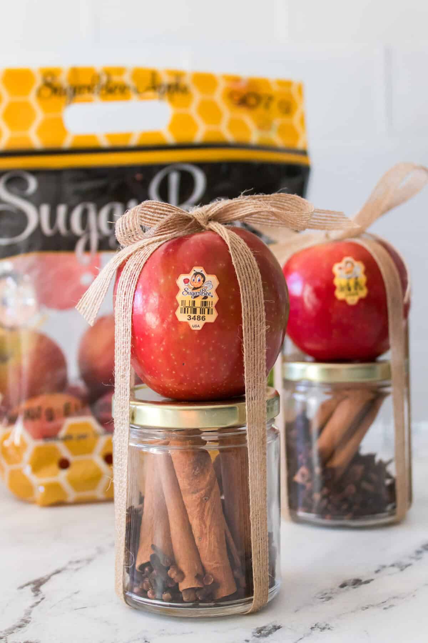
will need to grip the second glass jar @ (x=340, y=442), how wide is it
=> Probably around 7.7 centimeters.
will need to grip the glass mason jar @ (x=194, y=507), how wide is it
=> Probably around 7.4 centimeters.
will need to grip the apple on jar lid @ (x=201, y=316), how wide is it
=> Probably around 8.7 centimeters.
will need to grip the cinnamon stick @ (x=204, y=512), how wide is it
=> Probably around 1.7 centimeters.
